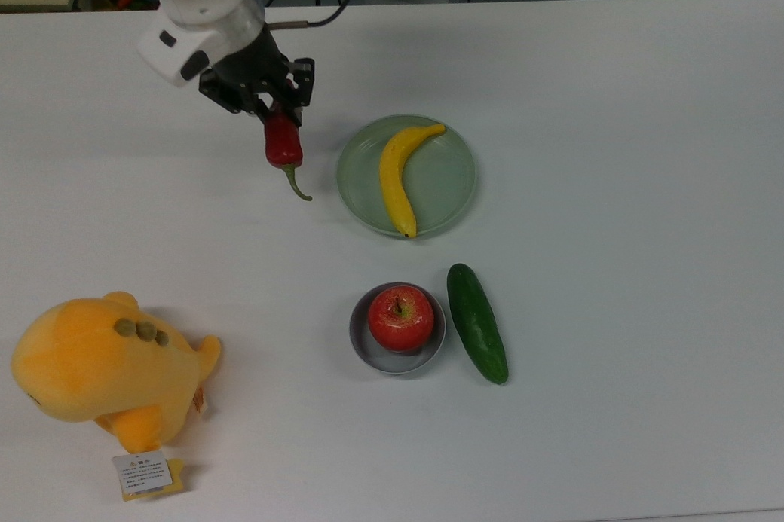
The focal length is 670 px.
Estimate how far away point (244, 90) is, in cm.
77.0
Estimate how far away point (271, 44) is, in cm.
72.5
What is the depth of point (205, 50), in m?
0.654
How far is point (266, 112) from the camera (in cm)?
85.5
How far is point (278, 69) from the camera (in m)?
0.753
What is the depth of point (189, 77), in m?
0.664
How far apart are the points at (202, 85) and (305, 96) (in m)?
0.116
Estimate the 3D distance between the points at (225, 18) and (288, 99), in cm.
17.3
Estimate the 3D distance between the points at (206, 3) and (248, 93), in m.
0.169
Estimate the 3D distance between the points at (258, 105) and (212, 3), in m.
0.216
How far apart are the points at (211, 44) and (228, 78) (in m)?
0.075
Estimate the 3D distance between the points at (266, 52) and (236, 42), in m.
0.053
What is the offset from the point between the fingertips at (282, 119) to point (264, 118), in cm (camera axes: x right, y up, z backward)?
-1.8, -0.3, 1.9
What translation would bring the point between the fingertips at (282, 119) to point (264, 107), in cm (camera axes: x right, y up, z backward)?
-1.9, 1.2, 1.5
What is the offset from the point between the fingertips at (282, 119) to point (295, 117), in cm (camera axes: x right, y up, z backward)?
2.2, -0.1, 2.2
